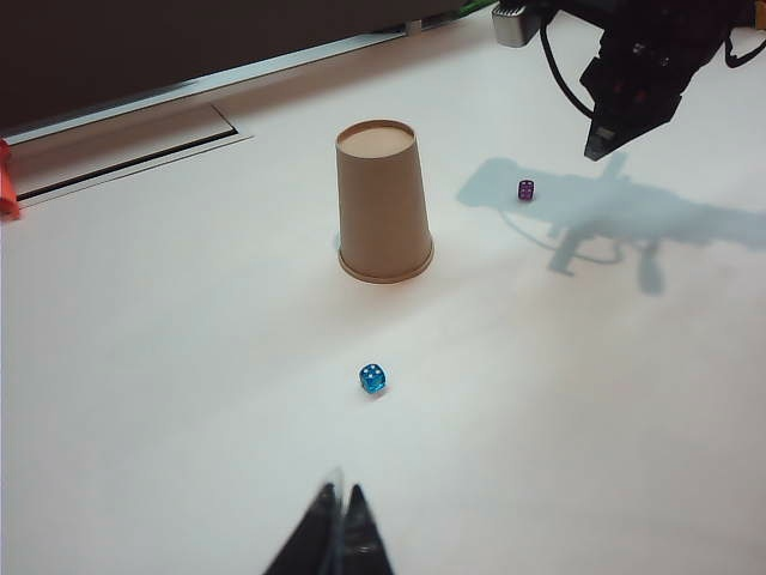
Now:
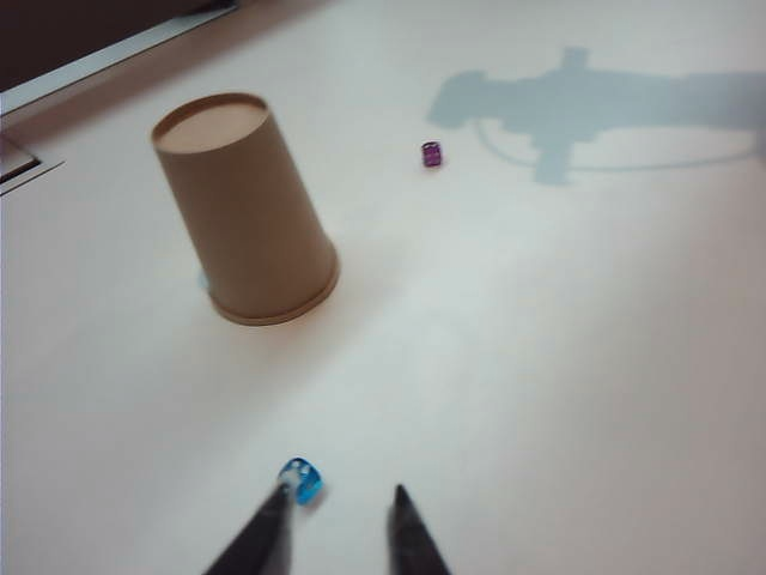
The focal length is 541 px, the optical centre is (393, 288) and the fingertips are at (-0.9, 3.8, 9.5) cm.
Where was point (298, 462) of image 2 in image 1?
[374, 366]
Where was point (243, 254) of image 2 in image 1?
[371, 230]
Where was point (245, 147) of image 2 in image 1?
[394, 161]
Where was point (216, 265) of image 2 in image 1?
[349, 235]
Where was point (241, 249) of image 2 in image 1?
[371, 227]
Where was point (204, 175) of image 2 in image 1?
[361, 173]
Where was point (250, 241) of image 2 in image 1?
[379, 223]
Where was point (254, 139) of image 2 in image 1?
[400, 157]
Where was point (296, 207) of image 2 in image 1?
[414, 209]
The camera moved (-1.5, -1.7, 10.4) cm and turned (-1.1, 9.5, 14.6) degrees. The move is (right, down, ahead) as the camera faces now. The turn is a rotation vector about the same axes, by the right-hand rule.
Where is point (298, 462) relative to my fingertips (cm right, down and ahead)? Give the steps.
In image 1: (374, 366)
Lens distortion: small
Corrected for the turn = (374, 366) rotated by (1.1, -9.5, -14.6) degrees = (303, 371)
Disparity in y = 371 - 462 = -91 px
Pixels from centre = 371 - 288 = 83 px
Depth = (focal length · move down - pixels from centre · move ahead) / disparity = (541 · (-1.7) - 83 · 10.4) / (-91) = (-919.7 - 863.2) / (-91) = -1782.9 / (-91) = 19.6 cm
Right of the camera = (x - centre x) · depth / focal length = (298 - 393) · 19.6 / 541 = -3.4 cm
Down from the camera = (y - centre y) · depth / focal length = (462 - 288) · 19.6 / 541 = 6.3 cm
Offset = (right, down, depth) - fingertips = (-3.4, 6.3, 19.6) - (-0.9, 3.8, 9.5) = (-2.5, 2.5, 10.1) cm
Is that point where the fingertips would close? no
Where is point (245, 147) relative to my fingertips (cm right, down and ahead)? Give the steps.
In image 1: (394, 161)
Lens distortion: small, but the shift is too small to rely on once the turn is undone
Estimated depth ≈ 22.3 cm
Right of the camera = (x - centre x) · depth / focal length = (245 - 393) · 22.3 / 541 = -6.1 cm
Down from the camera = (y - centre y) · depth / focal length = (147 - 288) · 22.3 / 541 = -5.8 cm
Offset = (right, down, depth) - fingertips = (-6.1, -5.8, 22.3) - (-0.9, 3.8, 9.5) = (-5.2, -9.6, 12.8) cm
Is that point where the fingertips would close? no
